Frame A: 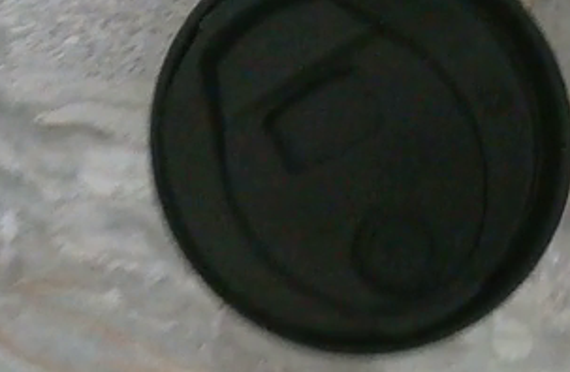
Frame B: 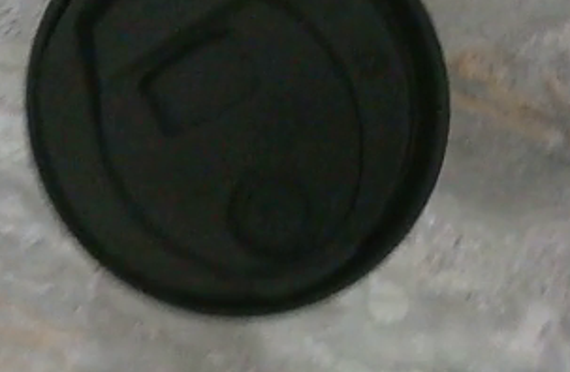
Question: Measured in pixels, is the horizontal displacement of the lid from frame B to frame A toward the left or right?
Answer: right

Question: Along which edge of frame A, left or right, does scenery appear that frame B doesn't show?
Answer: left

